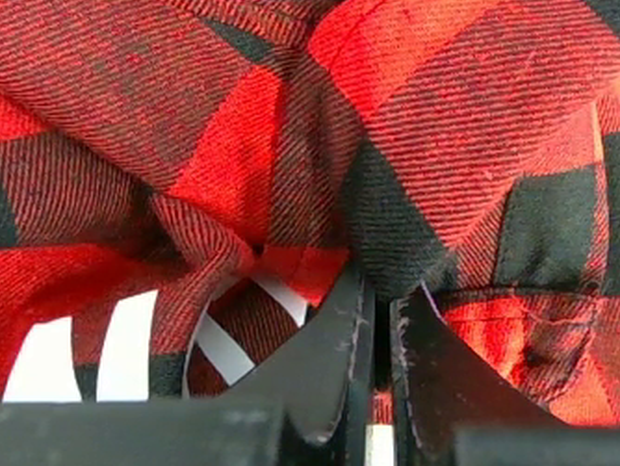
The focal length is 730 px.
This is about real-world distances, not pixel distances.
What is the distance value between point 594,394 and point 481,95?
3.85 inches

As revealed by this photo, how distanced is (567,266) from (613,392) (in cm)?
5.1

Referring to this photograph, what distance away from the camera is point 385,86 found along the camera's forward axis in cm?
11.5

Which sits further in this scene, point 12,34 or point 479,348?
point 479,348

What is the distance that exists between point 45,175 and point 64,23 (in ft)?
0.080

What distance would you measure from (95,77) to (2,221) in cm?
2.6

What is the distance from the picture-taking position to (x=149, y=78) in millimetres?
114

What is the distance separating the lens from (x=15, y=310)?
12.3cm

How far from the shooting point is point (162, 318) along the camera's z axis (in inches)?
4.74

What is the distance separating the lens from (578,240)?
5.70 inches

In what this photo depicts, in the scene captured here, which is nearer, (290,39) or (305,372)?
(305,372)

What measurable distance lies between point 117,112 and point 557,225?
0.086 m

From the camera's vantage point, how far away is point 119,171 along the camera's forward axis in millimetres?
123

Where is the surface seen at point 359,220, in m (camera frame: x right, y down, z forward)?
(0.008, -0.002, 0.122)

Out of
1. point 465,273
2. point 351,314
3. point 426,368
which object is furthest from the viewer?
point 465,273

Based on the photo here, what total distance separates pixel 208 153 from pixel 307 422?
0.060 metres

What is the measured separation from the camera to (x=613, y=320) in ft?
0.560

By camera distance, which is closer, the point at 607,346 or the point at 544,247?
the point at 544,247

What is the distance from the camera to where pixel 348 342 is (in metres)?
0.100

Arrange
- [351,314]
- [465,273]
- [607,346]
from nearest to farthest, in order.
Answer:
[351,314] < [465,273] < [607,346]

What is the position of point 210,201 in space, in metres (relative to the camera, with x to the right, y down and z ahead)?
(-0.016, -0.005, 0.124)

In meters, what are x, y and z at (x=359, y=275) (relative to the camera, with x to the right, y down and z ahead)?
(0.009, 0.007, 0.128)

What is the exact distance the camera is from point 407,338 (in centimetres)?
10.1
